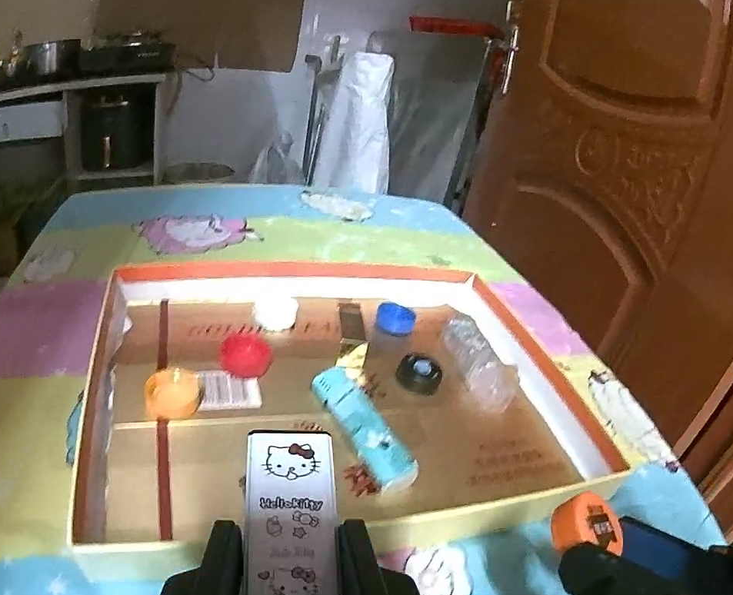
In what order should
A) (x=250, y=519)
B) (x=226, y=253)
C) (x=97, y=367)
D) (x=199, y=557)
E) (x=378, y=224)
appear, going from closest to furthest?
(x=250, y=519)
(x=199, y=557)
(x=97, y=367)
(x=226, y=253)
(x=378, y=224)

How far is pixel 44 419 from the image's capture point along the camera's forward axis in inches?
8.44

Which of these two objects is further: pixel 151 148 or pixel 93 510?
pixel 151 148

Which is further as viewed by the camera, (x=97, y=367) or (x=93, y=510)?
(x=97, y=367)

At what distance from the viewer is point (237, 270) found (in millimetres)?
345

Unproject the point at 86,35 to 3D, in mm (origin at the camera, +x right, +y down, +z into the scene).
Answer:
(-1082, -1211, 1537)

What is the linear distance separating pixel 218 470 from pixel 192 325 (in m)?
0.13

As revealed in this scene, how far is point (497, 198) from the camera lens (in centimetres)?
110.3

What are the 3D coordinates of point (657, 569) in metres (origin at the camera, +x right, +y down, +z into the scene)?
(0.113, 0.089, 0.129)

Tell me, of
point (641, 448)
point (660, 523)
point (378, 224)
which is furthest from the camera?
point (378, 224)

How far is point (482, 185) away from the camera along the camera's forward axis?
1.17 meters

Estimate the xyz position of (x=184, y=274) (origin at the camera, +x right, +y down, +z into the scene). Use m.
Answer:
(-0.132, -0.021, 0.330)

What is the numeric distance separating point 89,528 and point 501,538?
20.1cm

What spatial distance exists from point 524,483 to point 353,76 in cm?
136.2

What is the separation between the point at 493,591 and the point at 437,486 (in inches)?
2.60

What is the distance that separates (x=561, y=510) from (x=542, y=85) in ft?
3.24

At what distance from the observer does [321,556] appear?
0.339ft

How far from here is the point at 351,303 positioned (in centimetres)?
34.9

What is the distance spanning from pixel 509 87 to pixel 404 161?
71.7 cm

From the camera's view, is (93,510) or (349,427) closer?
(93,510)

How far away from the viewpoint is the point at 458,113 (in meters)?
1.46

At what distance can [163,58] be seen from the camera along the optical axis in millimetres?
1322

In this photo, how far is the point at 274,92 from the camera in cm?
195.2
